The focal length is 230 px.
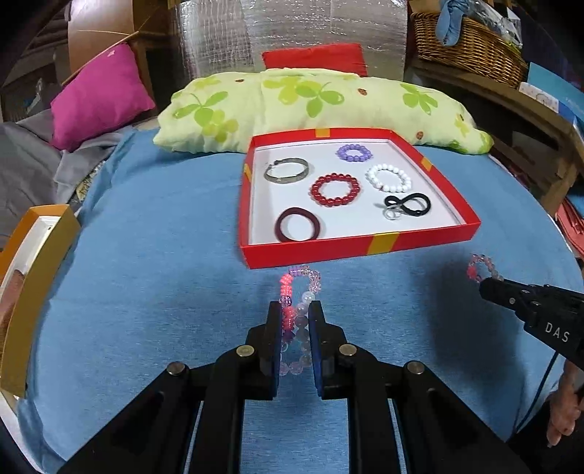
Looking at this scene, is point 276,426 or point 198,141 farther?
point 198,141

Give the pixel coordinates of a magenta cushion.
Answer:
(100, 95)

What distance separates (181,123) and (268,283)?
0.346m

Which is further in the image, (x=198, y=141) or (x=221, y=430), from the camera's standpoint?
(x=198, y=141)

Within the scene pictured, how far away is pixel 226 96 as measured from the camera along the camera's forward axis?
33.5cm

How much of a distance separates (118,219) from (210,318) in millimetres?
264

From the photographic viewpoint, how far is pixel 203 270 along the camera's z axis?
0.675 feet

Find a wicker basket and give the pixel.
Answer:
[471,44]

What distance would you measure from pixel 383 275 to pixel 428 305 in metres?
0.051

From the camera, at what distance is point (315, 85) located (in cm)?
33.6

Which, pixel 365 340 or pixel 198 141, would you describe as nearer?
pixel 365 340

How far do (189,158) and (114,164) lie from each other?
8.68 inches

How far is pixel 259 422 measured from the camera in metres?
0.120

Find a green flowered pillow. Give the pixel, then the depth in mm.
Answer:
(310, 106), 345 mm

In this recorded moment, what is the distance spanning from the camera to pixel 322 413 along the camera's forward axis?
0.123 m

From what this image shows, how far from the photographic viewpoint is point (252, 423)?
0.393 ft

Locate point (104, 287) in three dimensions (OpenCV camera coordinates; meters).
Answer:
(-0.224, 0.044, 0.195)

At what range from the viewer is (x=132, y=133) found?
42.6 cm

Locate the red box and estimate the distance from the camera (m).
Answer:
[361,244], 0.191 m

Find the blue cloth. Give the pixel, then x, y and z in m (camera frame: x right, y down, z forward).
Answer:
[164, 255], at (-0.142, 0.006, 0.222)

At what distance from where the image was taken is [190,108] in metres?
0.333

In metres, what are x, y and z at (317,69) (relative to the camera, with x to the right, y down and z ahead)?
(0.087, -0.619, 0.575)

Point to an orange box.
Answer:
[33,274]
